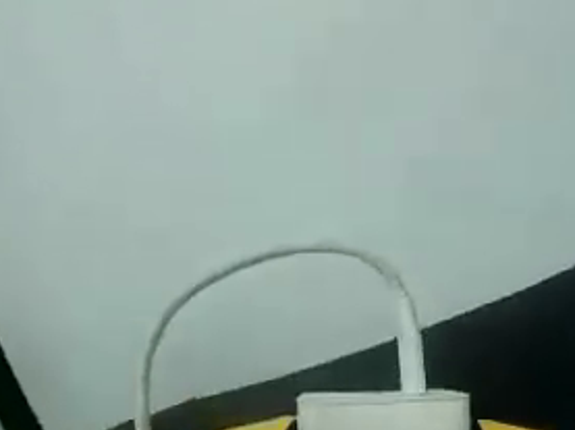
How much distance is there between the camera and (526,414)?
192 millimetres

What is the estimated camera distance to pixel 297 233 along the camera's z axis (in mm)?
462

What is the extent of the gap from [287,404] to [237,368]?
0.409 feet

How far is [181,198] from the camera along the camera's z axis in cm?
49.8

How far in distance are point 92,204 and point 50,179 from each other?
0.091 metres

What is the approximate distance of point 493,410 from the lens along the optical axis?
215 millimetres

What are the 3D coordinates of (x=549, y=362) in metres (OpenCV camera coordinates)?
(0.161, 0.096, 0.230)

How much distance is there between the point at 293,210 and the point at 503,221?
0.217 m

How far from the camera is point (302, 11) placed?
1.468ft

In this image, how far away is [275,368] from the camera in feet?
1.574

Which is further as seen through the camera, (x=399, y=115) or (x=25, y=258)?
(x=25, y=258)

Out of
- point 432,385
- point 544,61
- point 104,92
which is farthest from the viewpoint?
point 104,92

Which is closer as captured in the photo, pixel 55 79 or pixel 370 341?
pixel 370 341

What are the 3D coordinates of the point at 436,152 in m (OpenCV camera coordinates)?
(0.148, -0.063, 0.417)

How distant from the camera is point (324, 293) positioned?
0.458m

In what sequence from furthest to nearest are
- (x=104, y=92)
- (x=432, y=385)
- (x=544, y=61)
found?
(x=104, y=92), (x=544, y=61), (x=432, y=385)

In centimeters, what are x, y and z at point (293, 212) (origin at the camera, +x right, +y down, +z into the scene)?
(0.6, -0.2, 46.2)

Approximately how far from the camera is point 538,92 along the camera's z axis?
0.383m

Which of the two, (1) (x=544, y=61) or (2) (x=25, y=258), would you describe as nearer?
(1) (x=544, y=61)

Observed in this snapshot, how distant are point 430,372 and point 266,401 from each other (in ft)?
0.585

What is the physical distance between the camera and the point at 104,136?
526mm

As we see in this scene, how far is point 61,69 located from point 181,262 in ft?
1.096

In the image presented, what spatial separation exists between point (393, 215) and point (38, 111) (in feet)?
1.712
